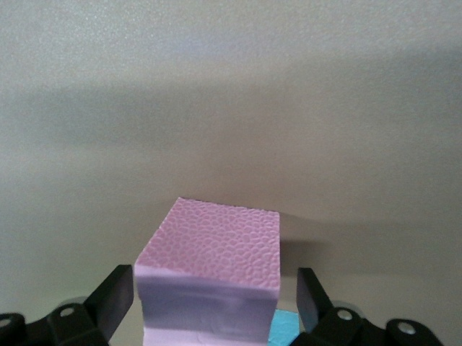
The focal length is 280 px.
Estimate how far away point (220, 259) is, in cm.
12.0
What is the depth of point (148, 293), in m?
0.12
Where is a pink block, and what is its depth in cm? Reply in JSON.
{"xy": [213, 270], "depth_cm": 11.4}
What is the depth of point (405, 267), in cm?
16.1
